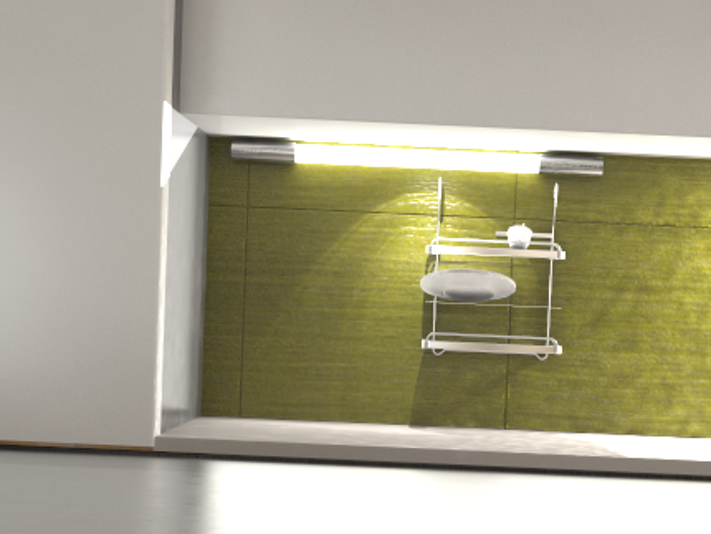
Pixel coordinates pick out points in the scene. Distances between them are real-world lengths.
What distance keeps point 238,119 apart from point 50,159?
1.14 feet

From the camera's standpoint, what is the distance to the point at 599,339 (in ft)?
9.35

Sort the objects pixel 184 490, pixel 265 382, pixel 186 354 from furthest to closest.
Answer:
pixel 265 382, pixel 186 354, pixel 184 490

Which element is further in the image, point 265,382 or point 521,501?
point 265,382

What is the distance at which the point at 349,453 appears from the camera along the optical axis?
2412 mm

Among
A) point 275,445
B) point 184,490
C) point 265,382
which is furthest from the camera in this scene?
point 265,382

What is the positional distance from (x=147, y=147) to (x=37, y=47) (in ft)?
0.79

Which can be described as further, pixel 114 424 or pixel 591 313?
pixel 591 313

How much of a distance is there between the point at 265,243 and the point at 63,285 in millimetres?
548

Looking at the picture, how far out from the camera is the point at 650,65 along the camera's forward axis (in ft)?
8.30

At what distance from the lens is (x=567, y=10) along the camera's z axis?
8.33 feet

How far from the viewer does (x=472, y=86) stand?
255 cm

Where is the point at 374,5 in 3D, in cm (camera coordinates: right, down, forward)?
(3, -44, 256)

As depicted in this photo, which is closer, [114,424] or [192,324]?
[114,424]

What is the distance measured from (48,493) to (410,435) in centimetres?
134

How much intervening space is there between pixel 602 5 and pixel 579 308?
0.62 metres

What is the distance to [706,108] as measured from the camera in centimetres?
252

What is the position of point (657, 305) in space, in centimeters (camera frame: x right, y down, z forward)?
(59, 7, 284)

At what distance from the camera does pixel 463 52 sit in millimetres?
2549

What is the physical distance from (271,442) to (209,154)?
0.71m

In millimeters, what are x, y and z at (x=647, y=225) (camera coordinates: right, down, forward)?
(570, -81, 2854)

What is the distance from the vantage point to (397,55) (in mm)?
2556

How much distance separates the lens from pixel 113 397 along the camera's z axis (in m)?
2.44
